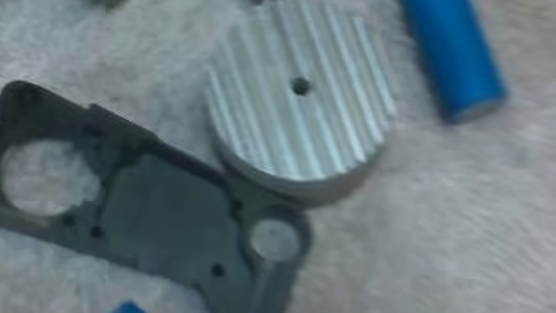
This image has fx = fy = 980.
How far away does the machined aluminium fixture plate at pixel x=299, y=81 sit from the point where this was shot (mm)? 243
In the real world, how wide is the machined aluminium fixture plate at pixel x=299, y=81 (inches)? 1.8
